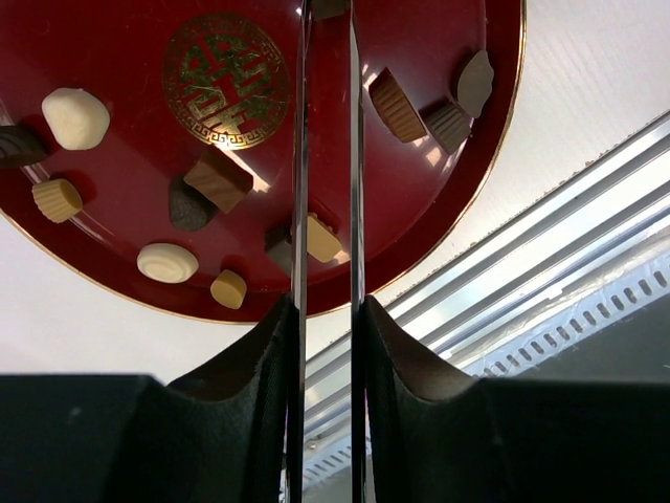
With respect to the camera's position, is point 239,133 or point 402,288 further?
point 402,288

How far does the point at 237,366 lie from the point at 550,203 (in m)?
0.249

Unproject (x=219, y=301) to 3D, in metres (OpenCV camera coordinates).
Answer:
(-0.081, 0.033, 0.286)

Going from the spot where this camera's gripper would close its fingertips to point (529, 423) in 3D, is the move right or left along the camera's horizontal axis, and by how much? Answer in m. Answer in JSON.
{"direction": "right", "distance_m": 0.019}

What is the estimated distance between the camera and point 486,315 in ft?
1.036

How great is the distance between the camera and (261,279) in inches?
11.44

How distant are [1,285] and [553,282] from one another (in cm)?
40.4

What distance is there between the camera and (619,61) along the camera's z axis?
221 mm

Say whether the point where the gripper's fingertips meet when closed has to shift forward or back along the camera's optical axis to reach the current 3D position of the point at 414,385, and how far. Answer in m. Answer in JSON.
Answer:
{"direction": "back", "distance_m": 0.078}

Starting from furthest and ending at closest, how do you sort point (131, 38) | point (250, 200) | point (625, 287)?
point (625, 287) > point (250, 200) > point (131, 38)

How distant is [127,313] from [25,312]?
0.257 feet

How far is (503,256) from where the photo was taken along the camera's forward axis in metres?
0.288

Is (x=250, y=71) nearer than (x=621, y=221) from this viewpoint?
Yes

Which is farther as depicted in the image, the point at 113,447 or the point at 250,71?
the point at 250,71

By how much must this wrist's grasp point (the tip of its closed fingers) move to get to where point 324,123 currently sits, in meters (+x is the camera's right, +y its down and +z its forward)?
(-0.004, -0.093, 0.086)

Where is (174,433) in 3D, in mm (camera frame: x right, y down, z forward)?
(-13, 14, 32)

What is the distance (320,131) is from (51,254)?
18.3 cm

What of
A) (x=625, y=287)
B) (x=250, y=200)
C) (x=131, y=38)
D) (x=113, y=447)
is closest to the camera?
(x=113, y=447)

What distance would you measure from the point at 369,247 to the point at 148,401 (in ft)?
0.808

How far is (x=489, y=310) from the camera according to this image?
313mm

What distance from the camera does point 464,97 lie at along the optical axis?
21.5cm

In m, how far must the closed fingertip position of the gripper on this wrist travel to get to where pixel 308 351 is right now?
0.198

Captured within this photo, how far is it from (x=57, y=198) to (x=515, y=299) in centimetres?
31.5

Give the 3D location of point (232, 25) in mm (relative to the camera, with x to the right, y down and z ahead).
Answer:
(-53, -117, 209)

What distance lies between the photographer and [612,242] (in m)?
0.280

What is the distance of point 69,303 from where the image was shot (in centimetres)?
30.8

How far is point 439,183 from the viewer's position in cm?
25.1
